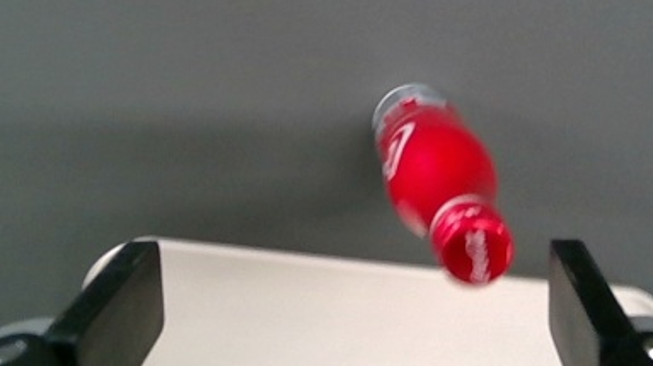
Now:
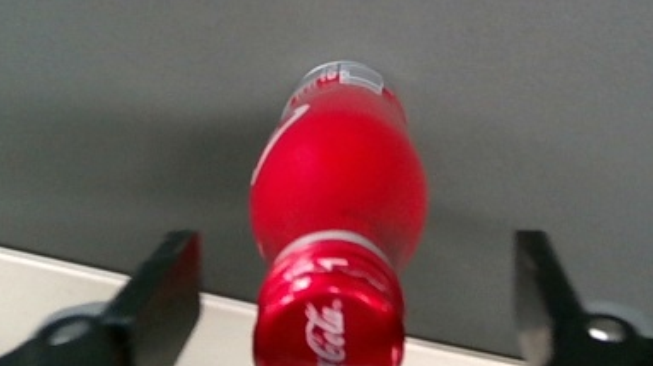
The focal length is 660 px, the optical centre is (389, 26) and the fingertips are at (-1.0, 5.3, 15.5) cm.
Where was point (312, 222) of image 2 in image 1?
[447, 194]
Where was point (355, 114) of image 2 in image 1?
[446, 128]
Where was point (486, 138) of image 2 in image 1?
[516, 126]
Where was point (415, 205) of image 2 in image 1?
[492, 177]
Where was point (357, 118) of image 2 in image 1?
[448, 130]
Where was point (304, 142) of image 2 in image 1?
[422, 149]
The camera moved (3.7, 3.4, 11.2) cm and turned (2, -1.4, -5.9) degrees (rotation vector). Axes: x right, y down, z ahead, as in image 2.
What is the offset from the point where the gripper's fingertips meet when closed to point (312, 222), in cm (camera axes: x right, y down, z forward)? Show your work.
Same point in image 1: (447, 194)
Lens distortion: small
Without the rotation = (447, 194) rotated by (-2, 1.4, 5.9) degrees = (445, 225)
Parallax in x = 445 - 312 = 133 px
Pixels from centre = 445 - 389 = 56 px
Depth = (focal length * move right - pixels from centre * move ahead) / parallax = (660 * 3.7 - 56 * 11.2) / 133 = (2442 - 627.2) / 133 = 1814.8 / 133 = 13.6 cm
Right of the camera = (x - centre x) * depth / focal length = (312 - 389) * 13.6 / 660 = -1.6 cm
Down from the camera = (y - centre y) * depth / focal length = (222 - 26) * 13.6 / 660 = 4.0 cm
Offset = (right, down, depth) - fingertips = (-1.6, 4.0, 13.6) - (-1.0, 5.3, 15.5) = (-0.6, -1.3, -1.9) cm
Between the fingers? maybe
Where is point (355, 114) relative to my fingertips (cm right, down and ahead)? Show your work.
Same point in image 1: (446, 128)
Lens distortion: small
Without the rotation = (446, 128) rotated by (-2, 1.4, 5.9) degrees = (451, 158)
Parallax in x = 451 - 355 = 96 px
Pixels from centre = 451 - 389 = 62 px
Depth = (focal length * move right - pixels from centre * move ahead) / parallax = (660 * 3.7 - 62 * 11.2) / 96 = (2442 - 694.4) / 96 = 1747.6 / 96 = 18.2 cm
Right of the camera = (x - centre x) * depth / focal length = (355 - 389) * 18.2 / 660 = -0.9 cm
Down from the camera = (y - centre y) * depth / focal length = (114 - 26) * 18.2 / 660 = 2.4 cm
Offset = (right, down, depth) - fingertips = (-0.9, 2.4, 18.2) - (-1.0, 5.3, 15.5) = (0.1, -2.9, 2.7) cm
Between the fingers? no
